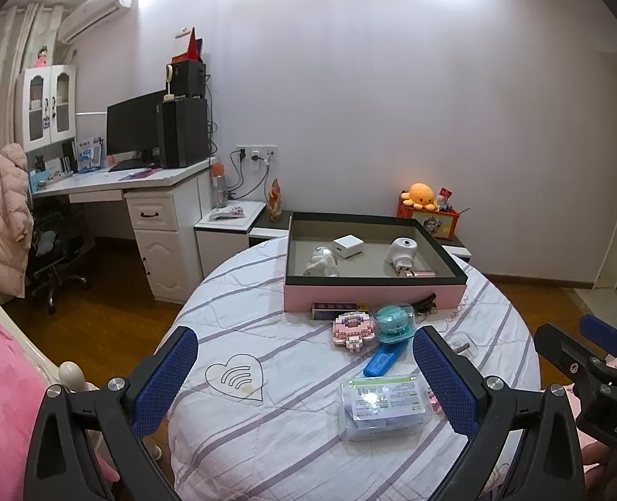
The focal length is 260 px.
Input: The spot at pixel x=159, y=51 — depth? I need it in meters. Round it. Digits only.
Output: 1.12
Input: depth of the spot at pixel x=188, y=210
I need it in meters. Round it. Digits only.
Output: 1.20
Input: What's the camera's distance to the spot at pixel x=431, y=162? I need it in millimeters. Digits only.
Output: 1367
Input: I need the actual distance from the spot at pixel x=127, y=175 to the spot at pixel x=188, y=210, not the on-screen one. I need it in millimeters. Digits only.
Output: 430
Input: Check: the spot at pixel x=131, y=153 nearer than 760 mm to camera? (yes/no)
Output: no
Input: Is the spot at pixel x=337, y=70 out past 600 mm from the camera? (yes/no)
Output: yes
